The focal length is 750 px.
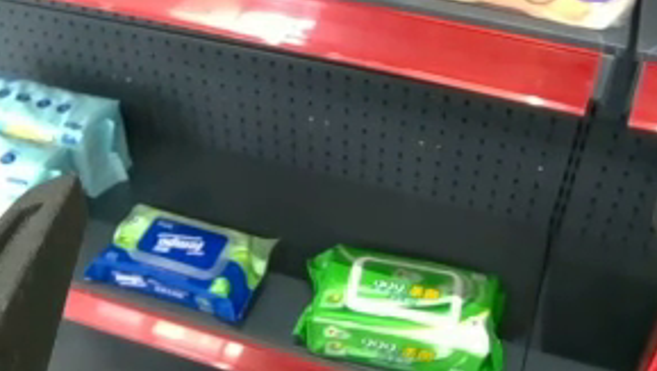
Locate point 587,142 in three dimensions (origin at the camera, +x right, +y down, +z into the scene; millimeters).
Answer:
(266, -43, 766)

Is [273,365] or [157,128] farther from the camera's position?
[157,128]

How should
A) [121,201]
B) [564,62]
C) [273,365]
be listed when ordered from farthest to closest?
[121,201], [273,365], [564,62]

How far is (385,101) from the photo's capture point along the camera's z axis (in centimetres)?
81.7

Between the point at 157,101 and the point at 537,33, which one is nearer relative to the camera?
the point at 537,33

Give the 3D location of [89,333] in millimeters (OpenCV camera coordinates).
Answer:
(-371, 231, 1135)

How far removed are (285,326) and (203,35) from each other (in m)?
0.339

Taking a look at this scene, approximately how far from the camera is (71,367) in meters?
1.092

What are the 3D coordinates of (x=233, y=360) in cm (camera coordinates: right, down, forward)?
(-9.6, 17.6, 73.4)

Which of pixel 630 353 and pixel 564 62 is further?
pixel 630 353

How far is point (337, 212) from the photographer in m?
0.870

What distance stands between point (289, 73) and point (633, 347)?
464mm

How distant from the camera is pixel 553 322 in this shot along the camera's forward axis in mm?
766

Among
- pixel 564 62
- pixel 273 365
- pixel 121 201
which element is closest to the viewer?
pixel 564 62

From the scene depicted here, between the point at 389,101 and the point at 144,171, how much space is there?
324 mm

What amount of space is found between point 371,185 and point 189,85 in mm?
248

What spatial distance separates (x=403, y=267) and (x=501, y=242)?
0.167m

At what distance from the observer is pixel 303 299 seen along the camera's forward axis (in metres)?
0.773

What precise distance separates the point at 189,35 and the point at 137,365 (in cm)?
52.6

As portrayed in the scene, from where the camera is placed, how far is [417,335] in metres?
0.683

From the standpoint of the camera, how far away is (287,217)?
86.4cm

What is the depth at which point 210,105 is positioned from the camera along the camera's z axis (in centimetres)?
90.1

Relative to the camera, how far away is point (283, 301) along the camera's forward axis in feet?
2.520
